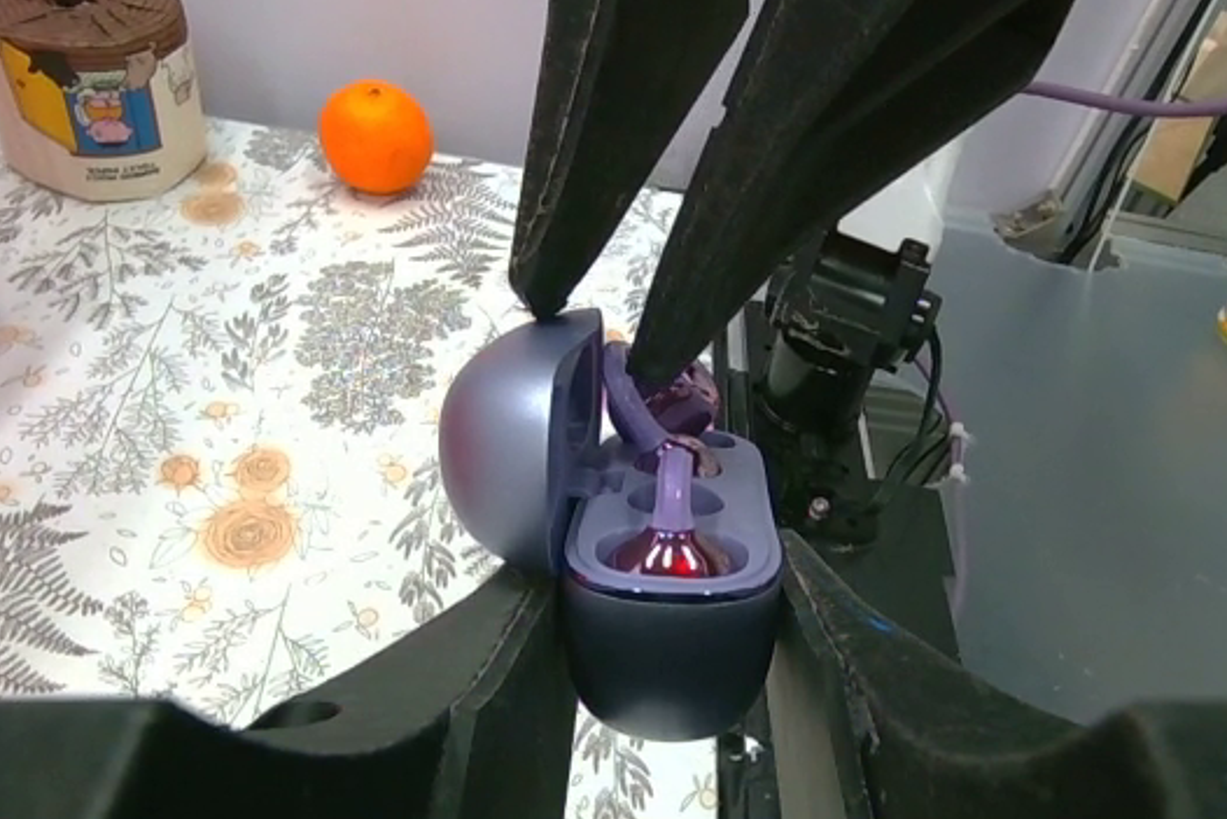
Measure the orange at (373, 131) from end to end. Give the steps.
Physical size: about 7.5 cm
Edges: (350, 85), (402, 189)
Size in the image = sqrt((402 - 350)^2 + (189 - 85)^2) = 116 px
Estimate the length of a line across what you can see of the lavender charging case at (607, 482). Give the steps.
Physical size: about 5.4 cm
Edges: (506, 333), (753, 699)
Size in the image = sqrt((753 - 506)^2 + (699 - 333)^2) = 442 px
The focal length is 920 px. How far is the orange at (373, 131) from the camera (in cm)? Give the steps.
Depth = focal length * physical size / size in the image = 920 * 7.5 / 116 = 59.5 cm
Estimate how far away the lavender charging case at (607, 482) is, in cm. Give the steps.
Depth = focal length * physical size / size in the image = 920 * 5.4 / 442 = 11.2 cm
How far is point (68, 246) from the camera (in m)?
0.563
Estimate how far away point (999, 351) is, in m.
0.667
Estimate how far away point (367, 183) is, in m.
0.639
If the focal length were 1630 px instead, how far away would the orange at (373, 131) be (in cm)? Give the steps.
Depth = focal length * physical size / size in the image = 1630 * 7.5 / 116 = 105.4 cm
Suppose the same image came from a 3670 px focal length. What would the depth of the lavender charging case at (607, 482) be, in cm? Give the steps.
Depth = focal length * physical size / size in the image = 3670 * 5.4 / 442 = 44.8 cm
